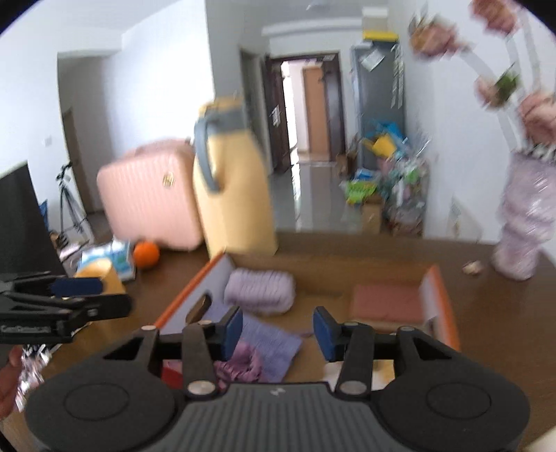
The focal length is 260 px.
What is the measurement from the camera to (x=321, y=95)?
160.49 inches

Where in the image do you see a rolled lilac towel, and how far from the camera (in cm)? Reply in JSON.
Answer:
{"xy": [259, 290], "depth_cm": 36.8}

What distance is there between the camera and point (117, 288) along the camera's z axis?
41.3cm

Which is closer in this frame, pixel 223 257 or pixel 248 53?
pixel 223 257

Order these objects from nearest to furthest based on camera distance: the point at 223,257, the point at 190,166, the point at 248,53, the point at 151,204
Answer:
the point at 223,257 < the point at 190,166 < the point at 151,204 < the point at 248,53

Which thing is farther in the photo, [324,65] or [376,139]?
[324,65]

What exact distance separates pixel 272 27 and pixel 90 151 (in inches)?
140.21

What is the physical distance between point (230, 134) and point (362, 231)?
6.151 ft

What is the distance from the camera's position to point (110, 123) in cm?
272.6

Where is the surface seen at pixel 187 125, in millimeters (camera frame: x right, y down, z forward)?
(-1019, -1384, 2532)

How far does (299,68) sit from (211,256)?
15.634 feet

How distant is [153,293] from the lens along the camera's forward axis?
1.469ft

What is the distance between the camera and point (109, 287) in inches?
15.42

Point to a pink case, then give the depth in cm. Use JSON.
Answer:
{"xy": [149, 209], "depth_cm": 52.9}

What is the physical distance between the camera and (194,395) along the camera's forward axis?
0.057 meters

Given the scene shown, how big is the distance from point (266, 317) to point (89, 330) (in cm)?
33.1

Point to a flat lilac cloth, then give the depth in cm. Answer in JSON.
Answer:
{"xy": [271, 341], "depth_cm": 30.1}

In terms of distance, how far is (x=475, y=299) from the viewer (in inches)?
13.26

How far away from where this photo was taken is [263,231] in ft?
1.566

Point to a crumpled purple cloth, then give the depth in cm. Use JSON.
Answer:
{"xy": [240, 362], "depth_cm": 25.5}

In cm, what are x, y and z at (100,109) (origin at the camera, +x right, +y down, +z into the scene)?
(-253.2, -199.2, 263.3)

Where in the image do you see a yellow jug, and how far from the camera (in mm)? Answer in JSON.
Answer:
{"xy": [233, 188], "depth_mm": 414}

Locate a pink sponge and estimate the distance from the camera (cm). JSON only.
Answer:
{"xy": [386, 304], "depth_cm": 32.2}
